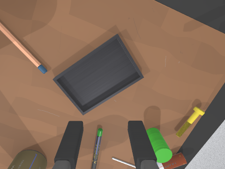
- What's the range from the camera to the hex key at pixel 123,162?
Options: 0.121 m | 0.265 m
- 0.265 m
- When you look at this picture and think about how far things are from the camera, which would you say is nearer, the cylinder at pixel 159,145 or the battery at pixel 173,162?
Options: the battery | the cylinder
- the cylinder
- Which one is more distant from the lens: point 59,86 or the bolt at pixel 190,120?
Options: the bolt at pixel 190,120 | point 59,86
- the bolt at pixel 190,120
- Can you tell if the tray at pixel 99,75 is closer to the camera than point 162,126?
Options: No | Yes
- Yes
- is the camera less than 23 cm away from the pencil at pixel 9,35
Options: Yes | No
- Yes
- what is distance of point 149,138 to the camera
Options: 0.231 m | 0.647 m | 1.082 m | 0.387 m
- 0.231 m
